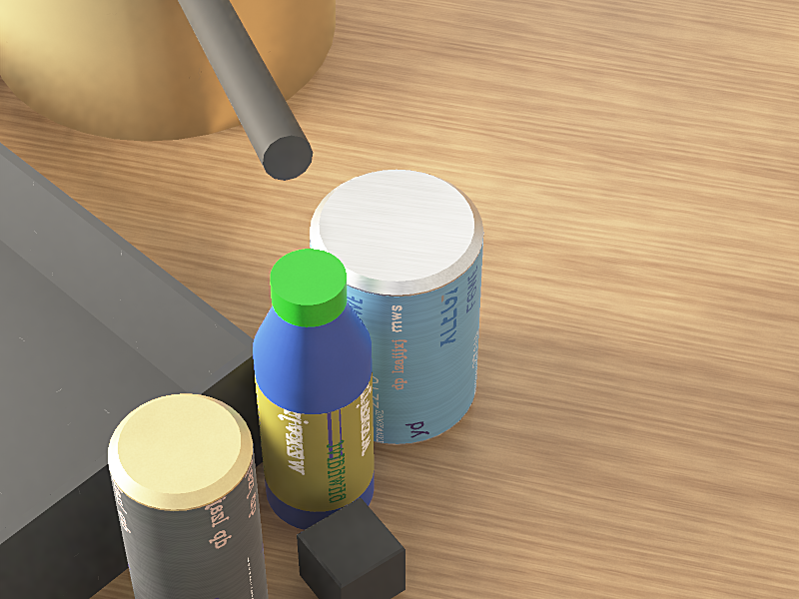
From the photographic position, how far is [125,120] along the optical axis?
0.957 metres

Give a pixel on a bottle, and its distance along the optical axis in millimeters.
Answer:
[314, 391], 729 millimeters

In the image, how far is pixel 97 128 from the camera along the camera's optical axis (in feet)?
3.169

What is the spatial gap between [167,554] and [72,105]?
0.357 metres

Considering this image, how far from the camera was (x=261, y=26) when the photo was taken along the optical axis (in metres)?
0.935

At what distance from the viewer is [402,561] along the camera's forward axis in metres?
0.763

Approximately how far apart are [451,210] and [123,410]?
0.186 meters

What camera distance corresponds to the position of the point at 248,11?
923 millimetres

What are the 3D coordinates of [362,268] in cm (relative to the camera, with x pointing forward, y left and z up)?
(75.7, 1.6, 1.3)

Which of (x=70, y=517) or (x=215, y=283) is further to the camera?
(x=215, y=283)

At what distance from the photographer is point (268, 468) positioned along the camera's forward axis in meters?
0.788

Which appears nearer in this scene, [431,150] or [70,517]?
[70,517]

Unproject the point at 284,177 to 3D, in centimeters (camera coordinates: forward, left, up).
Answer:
(76.9, 4.9, 5.2)

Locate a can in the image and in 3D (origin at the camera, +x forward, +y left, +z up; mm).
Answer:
[410,294], at (753, -5, 2)

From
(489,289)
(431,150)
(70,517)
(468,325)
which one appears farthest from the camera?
(431,150)

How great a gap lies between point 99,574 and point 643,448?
9.84 inches

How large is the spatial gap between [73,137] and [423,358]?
0.928 ft

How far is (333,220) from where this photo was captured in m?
0.775

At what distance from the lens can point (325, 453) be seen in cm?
76.0
